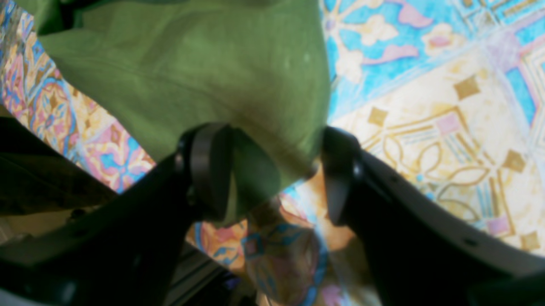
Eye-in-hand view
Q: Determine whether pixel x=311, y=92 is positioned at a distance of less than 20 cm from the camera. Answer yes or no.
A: Yes
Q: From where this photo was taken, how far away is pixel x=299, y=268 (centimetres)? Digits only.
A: 12.4
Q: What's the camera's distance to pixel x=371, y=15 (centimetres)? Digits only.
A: 10.7
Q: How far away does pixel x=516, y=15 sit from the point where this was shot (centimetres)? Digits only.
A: 8.7
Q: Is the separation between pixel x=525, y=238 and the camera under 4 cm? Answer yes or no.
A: No
